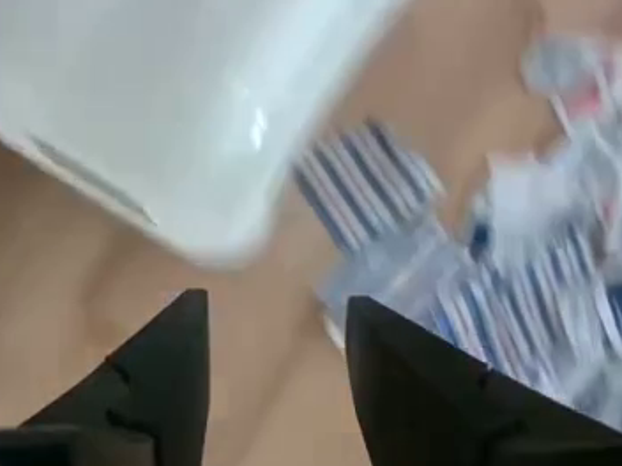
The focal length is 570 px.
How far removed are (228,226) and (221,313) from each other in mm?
98

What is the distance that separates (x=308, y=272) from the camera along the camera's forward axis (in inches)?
12.50

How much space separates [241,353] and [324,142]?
124 millimetres

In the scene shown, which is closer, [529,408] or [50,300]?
[529,408]

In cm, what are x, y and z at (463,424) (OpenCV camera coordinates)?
(1.7, 2.1, 6.7)

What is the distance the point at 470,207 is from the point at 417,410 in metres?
0.263

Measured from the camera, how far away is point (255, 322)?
1.033 ft

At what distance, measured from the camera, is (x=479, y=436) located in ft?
0.211

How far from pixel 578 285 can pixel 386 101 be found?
0.485ft

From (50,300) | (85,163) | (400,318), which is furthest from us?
(50,300)

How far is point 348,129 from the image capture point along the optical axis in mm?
310

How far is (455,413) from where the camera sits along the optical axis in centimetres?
6.9

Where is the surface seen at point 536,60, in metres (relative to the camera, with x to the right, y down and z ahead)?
(0.121, -0.094, 0.328)

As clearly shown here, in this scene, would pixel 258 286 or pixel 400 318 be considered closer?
pixel 400 318

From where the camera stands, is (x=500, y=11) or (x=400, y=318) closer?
(x=400, y=318)

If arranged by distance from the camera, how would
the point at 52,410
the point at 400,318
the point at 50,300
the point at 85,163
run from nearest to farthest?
the point at 52,410
the point at 400,318
the point at 85,163
the point at 50,300

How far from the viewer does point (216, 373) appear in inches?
12.34

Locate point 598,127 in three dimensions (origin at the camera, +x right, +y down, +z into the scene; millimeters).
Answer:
(157, -58, 337)

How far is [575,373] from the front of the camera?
1.111ft

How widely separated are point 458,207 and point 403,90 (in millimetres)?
71

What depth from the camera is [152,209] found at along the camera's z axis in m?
0.216

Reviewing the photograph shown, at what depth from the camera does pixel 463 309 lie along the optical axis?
0.325 m

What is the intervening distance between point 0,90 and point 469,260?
24.9 cm
